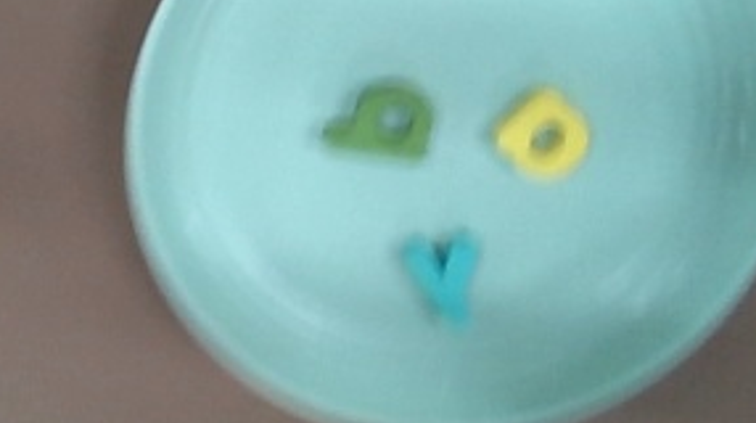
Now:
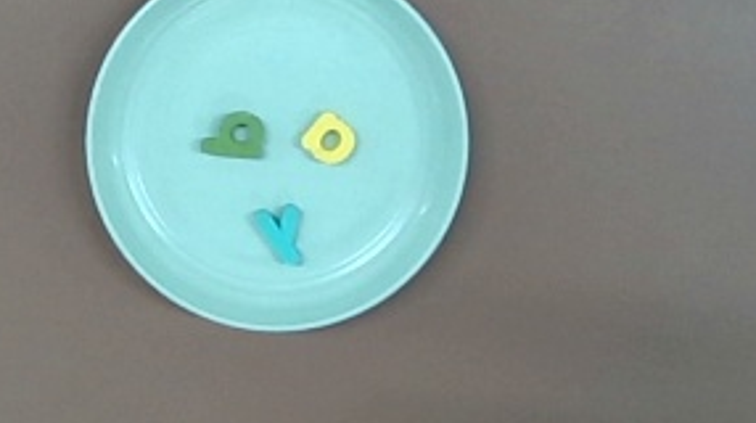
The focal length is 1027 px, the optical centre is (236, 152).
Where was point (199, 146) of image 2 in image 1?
[319, 132]
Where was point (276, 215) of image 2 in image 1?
[439, 248]
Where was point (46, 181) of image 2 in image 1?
[56, 169]
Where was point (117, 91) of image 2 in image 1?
[187, 37]
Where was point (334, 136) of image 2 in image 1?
[553, 129]
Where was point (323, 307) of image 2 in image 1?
[497, 399]
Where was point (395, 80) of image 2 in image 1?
[673, 44]
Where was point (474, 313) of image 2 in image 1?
[730, 407]
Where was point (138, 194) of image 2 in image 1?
[211, 205]
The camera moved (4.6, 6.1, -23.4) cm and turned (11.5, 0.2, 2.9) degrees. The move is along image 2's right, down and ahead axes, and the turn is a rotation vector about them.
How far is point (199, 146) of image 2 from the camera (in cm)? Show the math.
Same point in image 1: (319, 132)
Lens distortion: small
With the camera's turn undone = (319, 132) rotated by (-11.5, -0.2, -2.9) degrees = (321, 336)
Disparity in y = 336 - 146 = 190 px
Pixels from centre = 336 - 152 = 184 px
Depth = (focal length × move down - pixels from centre × move ahead) / disparity = (1027 × 6.1 - 184 × (-23.4)) / 190 = (6264.7 - (-4305.6)) / 190 = 10570.3 / 190 = 55.6 cm
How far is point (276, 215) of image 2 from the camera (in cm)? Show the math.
Same point in image 1: (439, 248)
Lens distortion: small
With the camera's turn undone = (439, 248) rotated by (-11.5, -0.2, -2.9) degrees = (453, 452)
Disparity in y = 452 - 215 = 237 px
Pixels from centre = 452 - 152 = 300 px
Depth = (focal length × move down - pixels from centre × move ahead) / disparity = (1027 × 6.1 - 300 × (-23.4)) / 237 = (6264.7 - (-7020)) / 237 = 13284.7 / 237 = 56.1 cm
